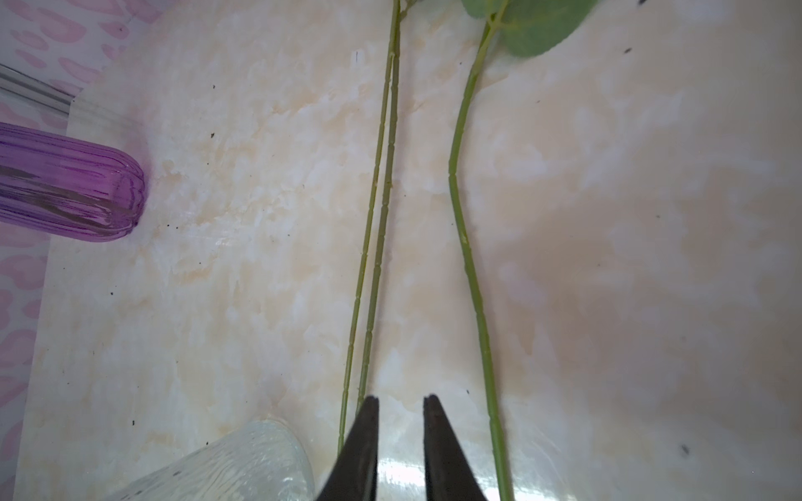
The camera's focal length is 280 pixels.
Working right-to-left across the frame, which of the thin stem located at (394, 99) and the purple-blue vase located at (71, 183) gets handled last, the purple-blue vase located at (71, 183) or the thin stem located at (394, 99)?
the purple-blue vase
Which direction should a lid resting on the thin stem located at (394, 99) be shifted in the image to cover the purple-blue vase located at (71, 183) instead, right or left?
left
A graduated filter darkens the photo progressively toward its top edge. Which of the purple-blue vase located at (71, 183) or the thin stem located at (394, 99) gets darkened more?
the thin stem
